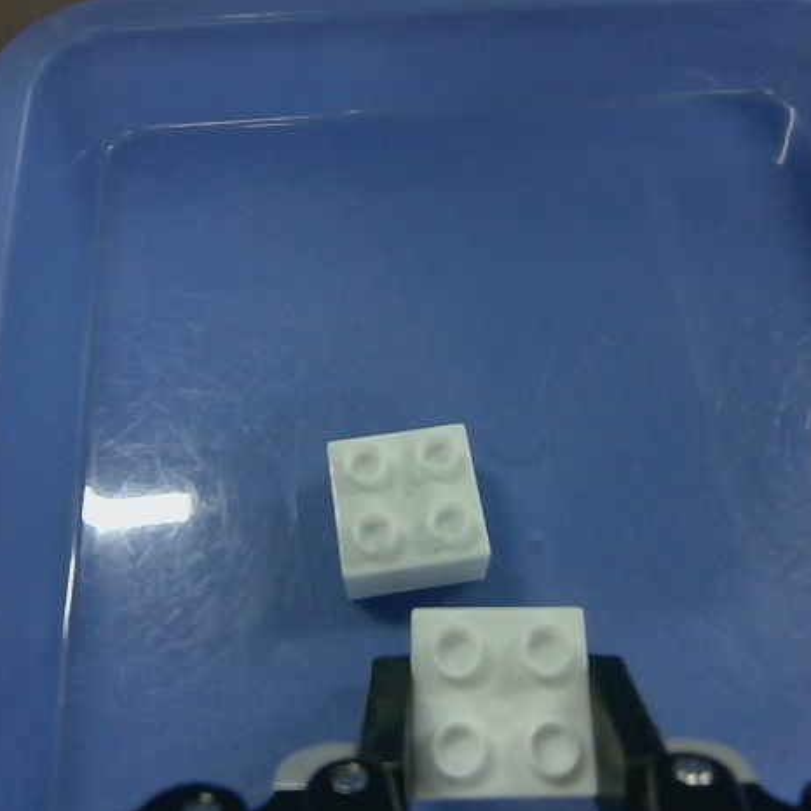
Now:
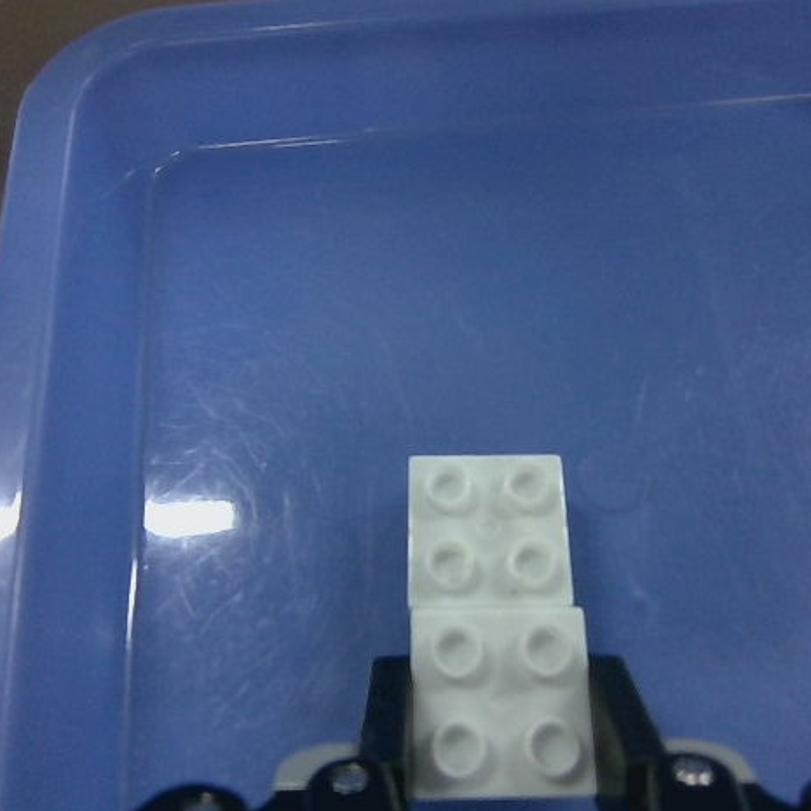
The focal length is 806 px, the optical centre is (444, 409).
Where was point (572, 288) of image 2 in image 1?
[492, 264]
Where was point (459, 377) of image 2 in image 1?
[384, 343]
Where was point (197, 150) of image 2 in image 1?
[149, 131]
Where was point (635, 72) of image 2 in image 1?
[558, 67]
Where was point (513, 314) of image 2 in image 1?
[437, 287]
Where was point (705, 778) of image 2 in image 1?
on the gripper
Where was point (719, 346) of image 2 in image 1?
[623, 318]
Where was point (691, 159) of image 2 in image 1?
[608, 148]
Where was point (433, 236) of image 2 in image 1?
[366, 214]
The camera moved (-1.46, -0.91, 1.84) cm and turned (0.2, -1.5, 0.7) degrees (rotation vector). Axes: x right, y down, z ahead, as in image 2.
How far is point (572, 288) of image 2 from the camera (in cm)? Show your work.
Same point in image 1: (492, 264)
Lens distortion: small
Corrected for the turn = (492, 264) rotated by (-0.2, 1.5, -0.7) degrees = (511, 266)
Parallax in x = 511 − 572 = -61 px
Pixels from centre = 511 − 444 = 67 px
Depth = (focal length × move right − pixels from centre × move ahead) ÷ parallax = (806 × (-1.46) − 67 × 1.84) ÷ (-61) = (-1176.76 − 123.28) ÷ (-61) = -1300.04 ÷ (-61) = 21.3 cm
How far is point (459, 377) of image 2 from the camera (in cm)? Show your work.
Same point in image 1: (384, 343)
Lens distortion: small
Corrected for the turn = (384, 343) rotated by (-0.2, 1.5, -0.7) degrees = (404, 347)
Parallax in x = 404 − 459 = -55 px
Pixels from centre = 404 − 444 = -40 px
Depth = (focal length × move right − pixels from centre × move ahead) ÷ parallax = (806 × (-1.46) − (-40) × 1.84) ÷ (-55) = (-1176.76 − (-73.6)) ÷ (-55) = -1103.16 ÷ (-55) = 20.1 cm
